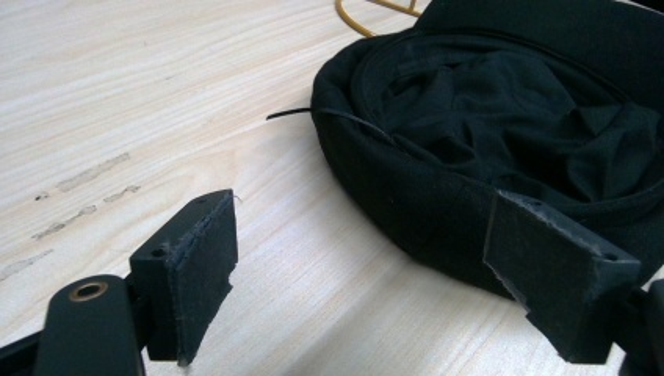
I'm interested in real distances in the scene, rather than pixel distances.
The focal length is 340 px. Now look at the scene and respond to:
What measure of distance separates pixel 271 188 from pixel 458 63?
173 millimetres

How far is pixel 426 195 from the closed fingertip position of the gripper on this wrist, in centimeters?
5.9

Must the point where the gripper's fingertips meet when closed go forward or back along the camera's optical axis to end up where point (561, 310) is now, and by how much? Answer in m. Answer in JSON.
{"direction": "back", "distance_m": 0.042}

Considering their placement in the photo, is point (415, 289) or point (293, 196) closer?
point (415, 289)

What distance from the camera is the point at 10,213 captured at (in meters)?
0.174

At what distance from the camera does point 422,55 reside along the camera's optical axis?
0.258 metres

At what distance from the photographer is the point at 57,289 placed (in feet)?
0.501

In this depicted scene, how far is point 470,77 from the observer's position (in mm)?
244

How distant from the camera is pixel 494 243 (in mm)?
93

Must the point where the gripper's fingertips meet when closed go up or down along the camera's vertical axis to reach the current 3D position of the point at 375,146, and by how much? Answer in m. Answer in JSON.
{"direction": "up", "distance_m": 0.029}

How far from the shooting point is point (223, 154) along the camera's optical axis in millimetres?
215

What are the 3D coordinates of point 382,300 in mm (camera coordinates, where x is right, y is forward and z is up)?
(25, 169, -56)

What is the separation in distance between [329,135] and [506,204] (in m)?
0.121

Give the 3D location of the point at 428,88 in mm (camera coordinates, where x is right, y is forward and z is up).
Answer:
(66, 235, 69)

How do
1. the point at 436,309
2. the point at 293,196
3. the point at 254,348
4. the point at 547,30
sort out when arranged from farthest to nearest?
the point at 547,30
the point at 293,196
the point at 436,309
the point at 254,348

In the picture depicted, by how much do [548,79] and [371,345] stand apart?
0.226 metres

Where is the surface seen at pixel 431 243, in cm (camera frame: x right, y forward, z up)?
(4.9, 16.9, -2.7)

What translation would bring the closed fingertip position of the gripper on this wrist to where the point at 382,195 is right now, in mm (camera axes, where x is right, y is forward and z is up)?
(16, 61, 4)

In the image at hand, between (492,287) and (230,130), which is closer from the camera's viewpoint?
(492,287)

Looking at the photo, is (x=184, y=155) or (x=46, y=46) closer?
(x=184, y=155)

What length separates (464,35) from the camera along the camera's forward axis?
0.264 metres

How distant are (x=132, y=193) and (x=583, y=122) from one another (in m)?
0.268

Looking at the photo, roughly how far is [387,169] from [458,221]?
0.134ft

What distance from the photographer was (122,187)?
0.191 meters

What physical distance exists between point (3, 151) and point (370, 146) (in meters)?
0.212

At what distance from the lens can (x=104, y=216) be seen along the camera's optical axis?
7.03 inches

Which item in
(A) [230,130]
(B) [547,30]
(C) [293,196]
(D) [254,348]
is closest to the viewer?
(D) [254,348]
